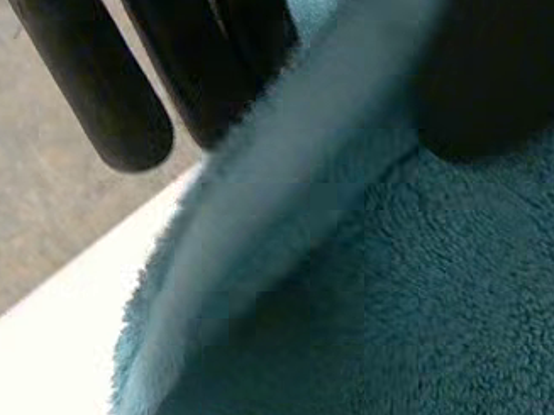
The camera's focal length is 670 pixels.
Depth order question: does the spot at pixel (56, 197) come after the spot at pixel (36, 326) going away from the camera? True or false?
True.
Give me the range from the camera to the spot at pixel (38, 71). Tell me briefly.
47.9 cm, roughly.
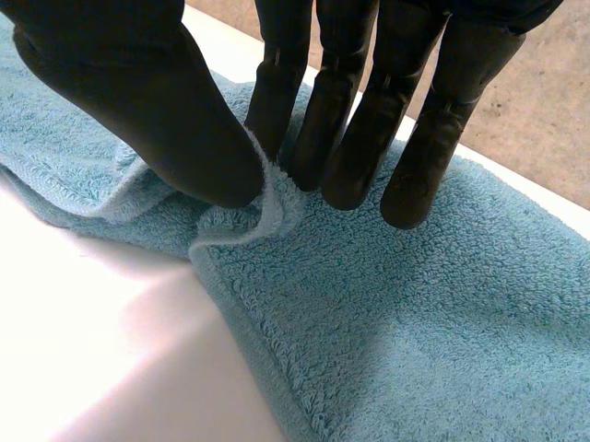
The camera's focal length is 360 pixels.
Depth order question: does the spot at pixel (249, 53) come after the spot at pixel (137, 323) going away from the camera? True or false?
True.
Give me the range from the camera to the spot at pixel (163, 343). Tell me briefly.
12.6 cm, roughly.
